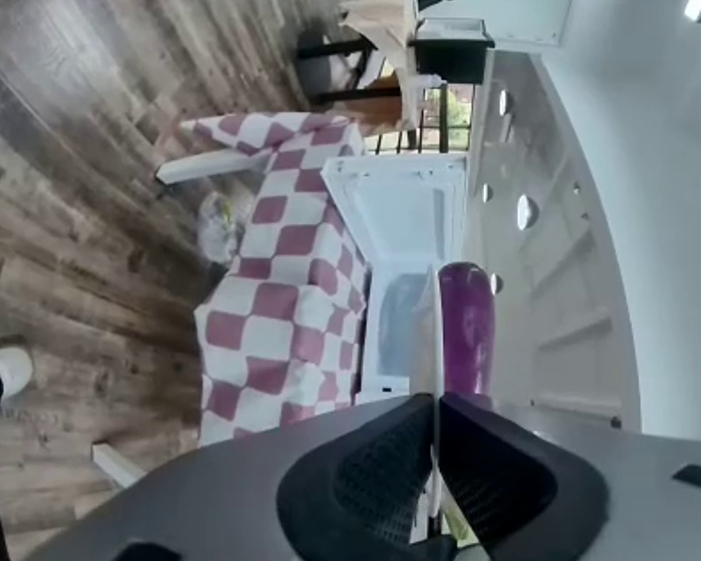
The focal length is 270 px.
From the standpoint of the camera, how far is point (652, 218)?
1152 millimetres

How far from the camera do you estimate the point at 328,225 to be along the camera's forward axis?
50.5cm

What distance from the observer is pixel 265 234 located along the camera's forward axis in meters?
0.553

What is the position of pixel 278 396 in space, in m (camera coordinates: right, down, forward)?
(-0.123, 0.188, 0.440)

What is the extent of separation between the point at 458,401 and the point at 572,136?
9.108 feet

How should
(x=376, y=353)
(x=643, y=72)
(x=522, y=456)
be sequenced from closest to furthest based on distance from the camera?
(x=522, y=456), (x=376, y=353), (x=643, y=72)

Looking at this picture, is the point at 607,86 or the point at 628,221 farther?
the point at 607,86

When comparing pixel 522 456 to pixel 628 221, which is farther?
pixel 628 221

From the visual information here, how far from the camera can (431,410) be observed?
3.89 inches

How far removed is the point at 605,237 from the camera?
1.303m

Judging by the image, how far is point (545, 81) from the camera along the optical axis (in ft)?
6.508

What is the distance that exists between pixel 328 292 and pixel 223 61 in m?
1.204

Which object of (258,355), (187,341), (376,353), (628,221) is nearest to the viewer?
(258,355)

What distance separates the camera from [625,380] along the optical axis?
41.64 inches

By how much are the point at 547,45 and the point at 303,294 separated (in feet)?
12.333

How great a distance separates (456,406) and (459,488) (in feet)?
0.103

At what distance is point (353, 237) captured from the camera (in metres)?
0.608

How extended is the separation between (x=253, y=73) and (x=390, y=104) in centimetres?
113.0

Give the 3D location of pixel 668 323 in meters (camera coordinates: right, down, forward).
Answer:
(1.959, 0.336, 0.940)

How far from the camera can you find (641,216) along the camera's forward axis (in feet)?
3.902

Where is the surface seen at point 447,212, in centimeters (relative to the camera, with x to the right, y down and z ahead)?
(17.4, -12.6, 46.0)

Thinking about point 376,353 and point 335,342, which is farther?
point 376,353

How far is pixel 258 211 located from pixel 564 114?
9.241 ft
